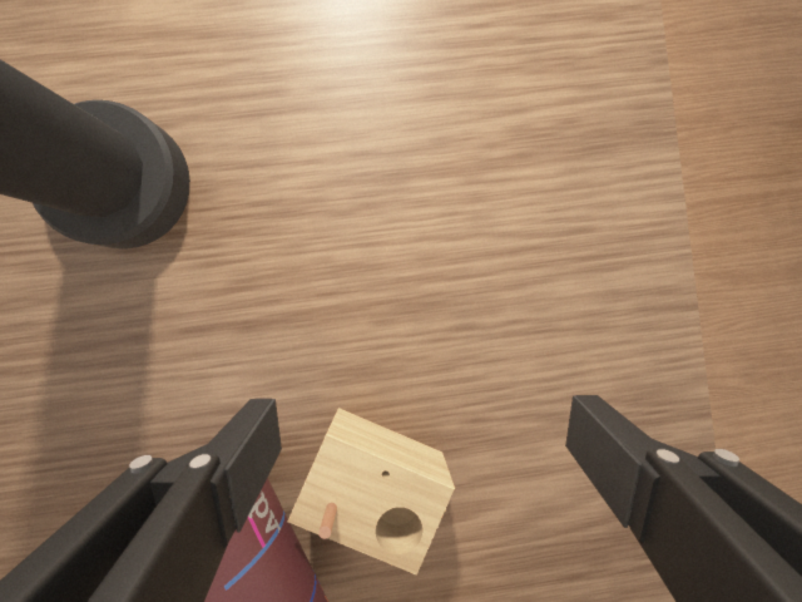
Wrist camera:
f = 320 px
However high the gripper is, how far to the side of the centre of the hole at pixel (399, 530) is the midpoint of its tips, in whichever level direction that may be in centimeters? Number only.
8
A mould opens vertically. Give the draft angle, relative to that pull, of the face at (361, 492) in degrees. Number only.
90
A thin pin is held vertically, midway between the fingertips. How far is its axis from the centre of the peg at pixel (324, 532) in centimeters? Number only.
8
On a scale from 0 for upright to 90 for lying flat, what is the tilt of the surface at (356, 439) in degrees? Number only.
1
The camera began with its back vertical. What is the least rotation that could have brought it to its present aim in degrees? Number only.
88
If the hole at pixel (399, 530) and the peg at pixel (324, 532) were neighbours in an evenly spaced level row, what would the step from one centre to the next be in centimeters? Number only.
4
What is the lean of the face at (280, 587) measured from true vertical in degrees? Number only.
27
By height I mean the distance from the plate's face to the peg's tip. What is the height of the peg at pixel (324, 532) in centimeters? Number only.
2
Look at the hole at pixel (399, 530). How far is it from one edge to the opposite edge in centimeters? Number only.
3
